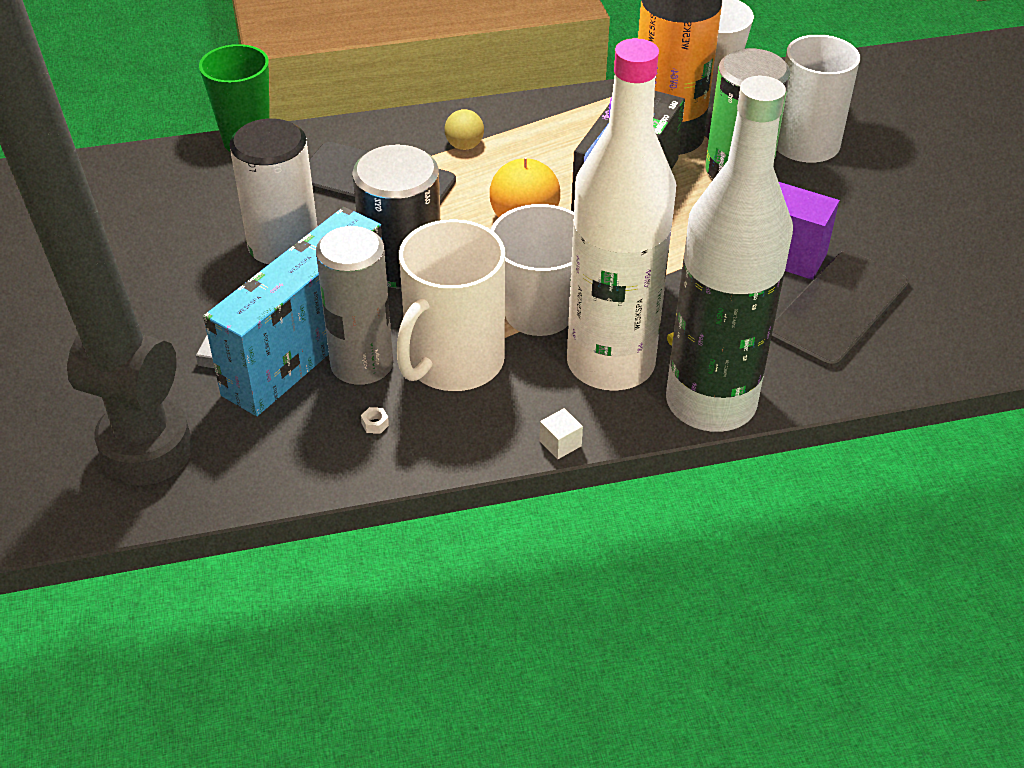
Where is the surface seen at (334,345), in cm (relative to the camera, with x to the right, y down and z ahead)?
(-14.5, -3.1, 108.3)

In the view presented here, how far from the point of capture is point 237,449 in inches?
41.78

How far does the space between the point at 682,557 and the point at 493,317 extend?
1.158 m

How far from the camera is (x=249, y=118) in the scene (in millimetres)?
1301

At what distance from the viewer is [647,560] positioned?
2.134m

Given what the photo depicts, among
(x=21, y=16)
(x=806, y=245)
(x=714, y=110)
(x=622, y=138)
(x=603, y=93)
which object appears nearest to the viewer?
(x=21, y=16)

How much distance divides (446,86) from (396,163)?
1445 mm

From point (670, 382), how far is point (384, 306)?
0.240 m

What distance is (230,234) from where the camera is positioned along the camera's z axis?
4.095 ft

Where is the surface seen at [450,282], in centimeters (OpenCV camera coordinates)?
(-5.2, -8.6, 112.7)

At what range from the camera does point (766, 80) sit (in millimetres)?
894

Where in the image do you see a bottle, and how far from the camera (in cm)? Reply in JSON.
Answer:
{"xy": [621, 235], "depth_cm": 99.0}

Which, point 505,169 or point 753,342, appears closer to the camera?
point 753,342

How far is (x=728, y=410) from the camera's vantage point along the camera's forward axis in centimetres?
106.1

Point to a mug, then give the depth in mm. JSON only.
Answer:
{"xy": [817, 97], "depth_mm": 1278}

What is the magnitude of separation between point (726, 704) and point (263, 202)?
1145 mm

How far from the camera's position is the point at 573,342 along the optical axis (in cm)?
109.9

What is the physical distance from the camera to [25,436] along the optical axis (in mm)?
1070

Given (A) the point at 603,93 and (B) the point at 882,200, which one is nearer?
(B) the point at 882,200
